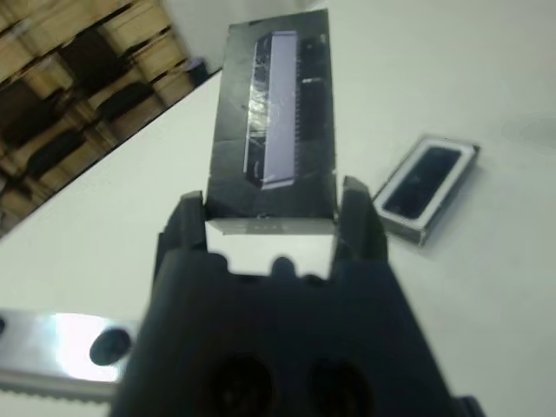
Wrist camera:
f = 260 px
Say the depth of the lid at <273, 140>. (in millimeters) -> 109
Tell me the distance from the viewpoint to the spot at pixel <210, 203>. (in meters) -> 0.105
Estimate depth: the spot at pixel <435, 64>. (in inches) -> 13.3
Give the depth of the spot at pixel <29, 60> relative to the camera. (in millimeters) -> 1873
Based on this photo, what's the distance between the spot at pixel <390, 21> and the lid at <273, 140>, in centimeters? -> 53.6
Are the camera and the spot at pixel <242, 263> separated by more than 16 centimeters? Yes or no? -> yes
